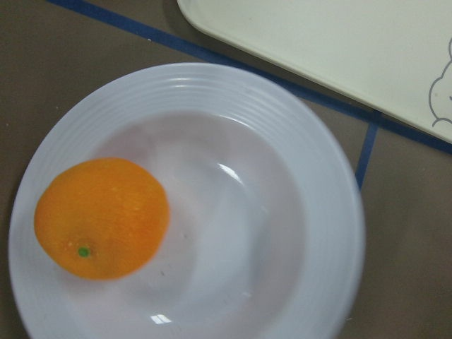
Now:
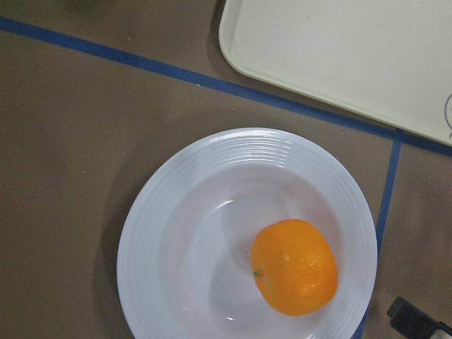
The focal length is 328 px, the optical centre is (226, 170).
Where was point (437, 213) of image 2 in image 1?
[414, 209]
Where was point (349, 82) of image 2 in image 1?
[323, 53]
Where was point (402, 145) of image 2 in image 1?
[378, 129]
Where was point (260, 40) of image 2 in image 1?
out of view
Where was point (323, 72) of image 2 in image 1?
[294, 39]
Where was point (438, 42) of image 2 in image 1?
[426, 20]
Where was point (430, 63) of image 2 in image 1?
[415, 42]
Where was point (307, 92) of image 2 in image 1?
[272, 58]
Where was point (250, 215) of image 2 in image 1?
[196, 189]
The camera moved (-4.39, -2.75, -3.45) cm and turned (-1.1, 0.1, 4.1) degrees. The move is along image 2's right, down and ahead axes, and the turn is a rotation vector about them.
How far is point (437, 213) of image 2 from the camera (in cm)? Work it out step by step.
Match in image 1: (414, 209)
Lens distortion: small
Without the rotation = (414, 209) rotated by (1.1, -0.1, -4.1) degrees = (415, 189)
Disparity in y = 189 - 213 = -24 px
Pixels from centre = 189 - 170 = 19 px
Depth = (focal length * move down - pixels from centre * move ahead) / disparity = (328 * (-2.75) - 19 * (-3.45)) / (-24) = (-902 - (-65.55)) / (-24) = -836.45 / (-24) = 34.9 cm
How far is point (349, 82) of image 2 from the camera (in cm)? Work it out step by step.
Match in image 1: (323, 53)
Lens distortion: small
Without the rotation = (323, 53) rotated by (1.1, -0.1, -4.1) degrees = (314, 39)
Disparity in y = 39 - 82 = -43 px
Pixels from centre = 39 - 170 = -131 px
Depth = (focal length * move down - pixels from centre * move ahead) / disparity = (328 * (-2.75) - (-131) * (-3.45)) / (-43) = (-902 - 451.95) / (-43) = -1353.95 / (-43) = 31.5 cm
